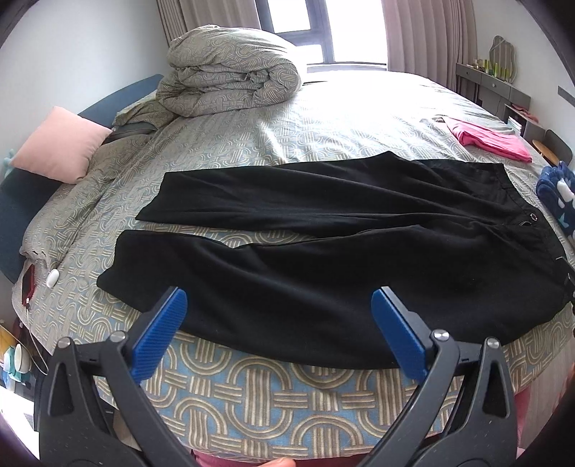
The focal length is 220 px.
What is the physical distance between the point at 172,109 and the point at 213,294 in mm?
971

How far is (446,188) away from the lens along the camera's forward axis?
30.0cm

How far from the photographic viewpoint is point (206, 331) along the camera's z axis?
0.217 meters

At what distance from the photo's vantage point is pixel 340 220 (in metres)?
0.282

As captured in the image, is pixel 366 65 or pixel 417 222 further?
pixel 366 65

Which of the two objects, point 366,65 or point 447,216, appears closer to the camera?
point 447,216

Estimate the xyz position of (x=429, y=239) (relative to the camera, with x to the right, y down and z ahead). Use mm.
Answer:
(173, 10, 212)

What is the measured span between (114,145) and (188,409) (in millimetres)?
942

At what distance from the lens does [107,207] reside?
0.482 metres

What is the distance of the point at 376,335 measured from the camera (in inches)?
7.03

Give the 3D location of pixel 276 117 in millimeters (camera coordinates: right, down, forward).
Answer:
(-10, -351, 631)

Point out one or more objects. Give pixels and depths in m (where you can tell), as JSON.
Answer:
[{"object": "rolled duvet", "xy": [230, 79], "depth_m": 0.717}, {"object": "bed", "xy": [252, 395], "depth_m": 0.168}, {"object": "black pants", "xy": [323, 259], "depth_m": 0.245}, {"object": "pink pillow", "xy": [61, 144]}]

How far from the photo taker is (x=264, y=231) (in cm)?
31.6

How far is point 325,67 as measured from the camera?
1729mm

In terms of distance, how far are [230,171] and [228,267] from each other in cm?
25.0

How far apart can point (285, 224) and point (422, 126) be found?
19.80 inches

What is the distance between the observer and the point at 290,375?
0.179 m
